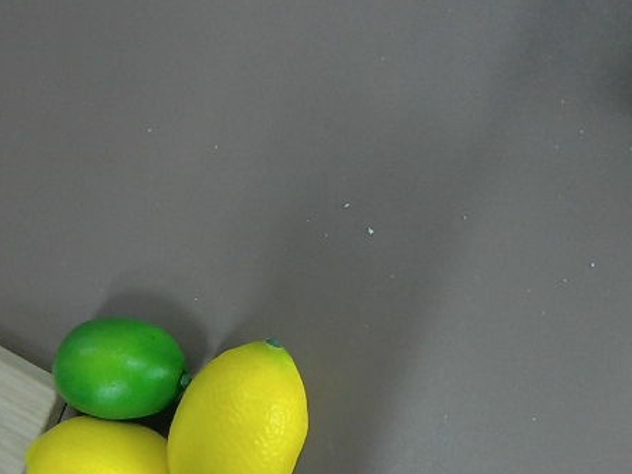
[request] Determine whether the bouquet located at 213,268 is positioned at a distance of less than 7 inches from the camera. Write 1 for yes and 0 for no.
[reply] There isn't a bouquet in this view.
[request] From where this photo was taken, how far away is point 610,262? [inches]
[reply] Around 13.0 inches
